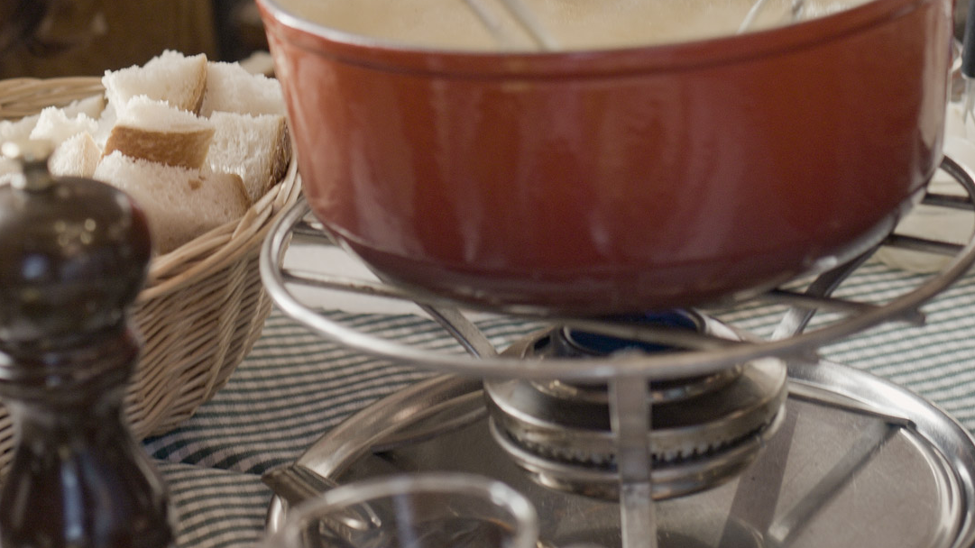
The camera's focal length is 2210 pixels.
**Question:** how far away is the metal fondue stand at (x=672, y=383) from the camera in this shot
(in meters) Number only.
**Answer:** 0.696

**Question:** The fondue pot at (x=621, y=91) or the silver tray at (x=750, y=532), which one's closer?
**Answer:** fondue pot

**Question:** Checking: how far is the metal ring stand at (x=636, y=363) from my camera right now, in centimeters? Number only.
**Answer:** 62.4

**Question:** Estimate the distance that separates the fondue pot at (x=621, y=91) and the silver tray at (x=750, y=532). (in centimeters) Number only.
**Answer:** 18.2

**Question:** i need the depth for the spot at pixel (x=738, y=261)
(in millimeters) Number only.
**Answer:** 645

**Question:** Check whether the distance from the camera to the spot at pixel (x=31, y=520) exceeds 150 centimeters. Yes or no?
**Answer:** no

